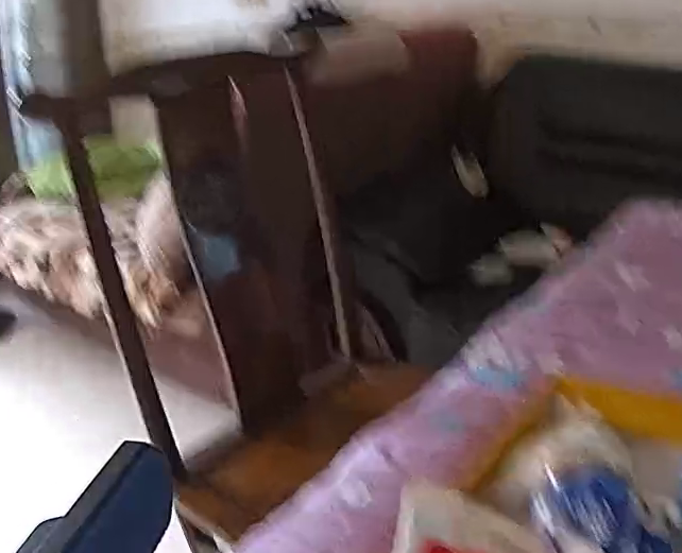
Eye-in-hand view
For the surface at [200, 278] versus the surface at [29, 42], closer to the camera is the surface at [200, 278].
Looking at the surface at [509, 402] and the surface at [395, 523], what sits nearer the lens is the surface at [395, 523].
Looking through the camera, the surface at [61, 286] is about eighty inches away.
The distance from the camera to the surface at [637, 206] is thirty-two inches.
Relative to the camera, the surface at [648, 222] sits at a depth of thirty inches.
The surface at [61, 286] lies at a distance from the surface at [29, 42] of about fifty-nine inches.
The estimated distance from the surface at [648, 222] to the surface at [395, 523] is twenty-three inches.
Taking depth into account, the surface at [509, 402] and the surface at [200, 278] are twenty inches apart.
